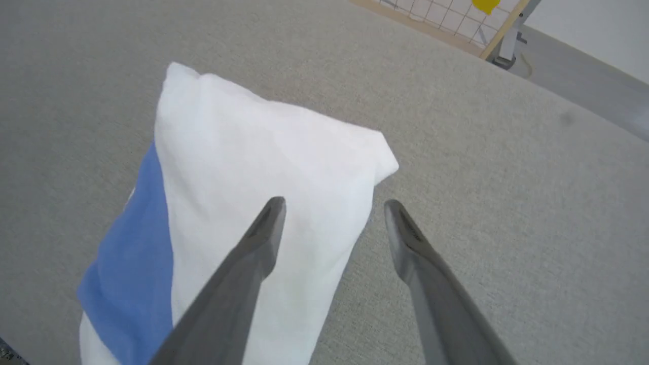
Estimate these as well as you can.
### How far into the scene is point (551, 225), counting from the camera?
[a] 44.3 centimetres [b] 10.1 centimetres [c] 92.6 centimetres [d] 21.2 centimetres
[d]

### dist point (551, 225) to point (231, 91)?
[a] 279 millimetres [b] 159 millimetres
[a]

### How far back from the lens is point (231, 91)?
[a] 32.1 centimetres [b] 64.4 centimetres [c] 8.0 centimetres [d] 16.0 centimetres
[d]

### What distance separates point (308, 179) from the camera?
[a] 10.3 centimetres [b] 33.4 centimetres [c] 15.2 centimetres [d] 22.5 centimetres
[c]

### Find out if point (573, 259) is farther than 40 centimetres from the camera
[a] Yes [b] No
[b]

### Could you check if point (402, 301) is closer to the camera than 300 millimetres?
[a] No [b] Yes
[b]

